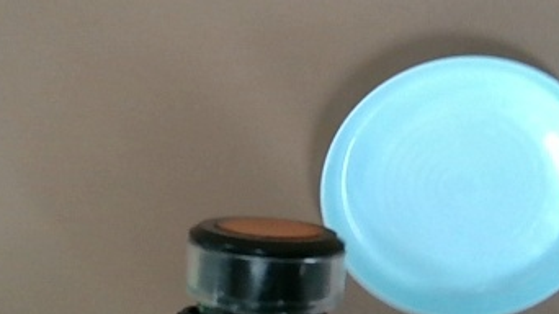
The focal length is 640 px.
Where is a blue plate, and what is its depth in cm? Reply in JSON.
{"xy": [466, 185], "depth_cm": 42.2}
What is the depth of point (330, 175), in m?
0.424
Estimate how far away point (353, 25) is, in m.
0.401
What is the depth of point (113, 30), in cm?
42.2
